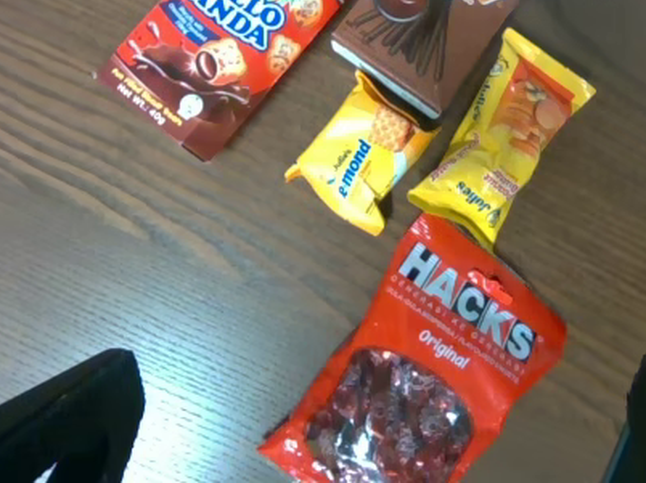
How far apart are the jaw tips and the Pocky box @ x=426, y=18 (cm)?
Approx. 24.3 centimetres

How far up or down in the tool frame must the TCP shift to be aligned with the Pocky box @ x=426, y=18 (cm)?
Up: 3.2 centimetres

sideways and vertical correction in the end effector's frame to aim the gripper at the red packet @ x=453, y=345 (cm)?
Right: 3.9 centimetres and down: 12.4 centimetres

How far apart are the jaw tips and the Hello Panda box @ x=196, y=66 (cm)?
Approx. 22.1 centimetres

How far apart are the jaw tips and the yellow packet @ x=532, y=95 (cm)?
Approx. 23.5 centimetres

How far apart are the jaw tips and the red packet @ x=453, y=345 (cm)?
Approx. 19.5 centimetres

